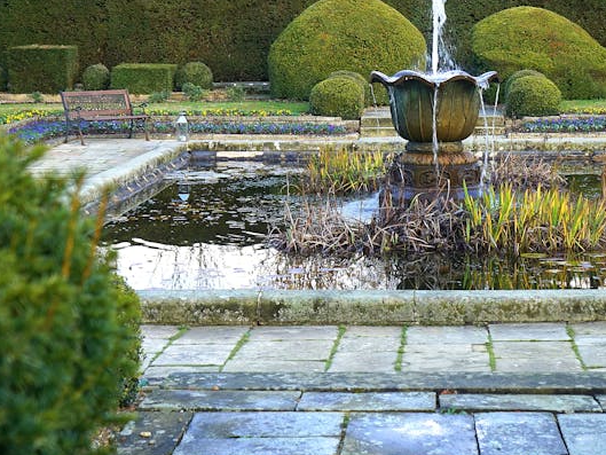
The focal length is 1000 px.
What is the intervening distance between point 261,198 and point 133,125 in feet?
17.7

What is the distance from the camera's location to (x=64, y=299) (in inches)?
61.9

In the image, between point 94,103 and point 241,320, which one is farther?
point 94,103

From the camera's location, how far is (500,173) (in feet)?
28.8

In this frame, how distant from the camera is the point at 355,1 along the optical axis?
59.4 ft

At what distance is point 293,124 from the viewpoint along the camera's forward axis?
1460 centimetres

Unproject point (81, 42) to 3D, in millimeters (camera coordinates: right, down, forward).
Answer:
(-4732, -3996, 22071)

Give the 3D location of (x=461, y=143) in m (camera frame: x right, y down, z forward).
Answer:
(1.45, -0.77, 9.04)

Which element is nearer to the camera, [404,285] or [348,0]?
[404,285]

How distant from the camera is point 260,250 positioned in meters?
7.31

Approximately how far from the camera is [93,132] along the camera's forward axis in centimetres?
1443

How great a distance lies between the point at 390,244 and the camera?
7143mm

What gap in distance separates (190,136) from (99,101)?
1907mm

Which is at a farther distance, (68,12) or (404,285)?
(68,12)

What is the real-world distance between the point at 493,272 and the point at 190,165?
6125mm

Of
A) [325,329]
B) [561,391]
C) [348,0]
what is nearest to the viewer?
[561,391]

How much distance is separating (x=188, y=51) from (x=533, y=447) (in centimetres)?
1938

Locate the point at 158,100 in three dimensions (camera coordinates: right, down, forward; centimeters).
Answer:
(-278, -248, 1975)

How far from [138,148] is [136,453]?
9379 millimetres

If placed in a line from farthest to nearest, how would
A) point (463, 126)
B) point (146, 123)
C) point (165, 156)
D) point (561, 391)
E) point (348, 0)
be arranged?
1. point (348, 0)
2. point (146, 123)
3. point (165, 156)
4. point (463, 126)
5. point (561, 391)

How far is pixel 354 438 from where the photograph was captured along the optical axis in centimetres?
341

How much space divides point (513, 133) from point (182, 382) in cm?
1013

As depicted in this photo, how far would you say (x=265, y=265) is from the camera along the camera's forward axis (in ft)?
22.6
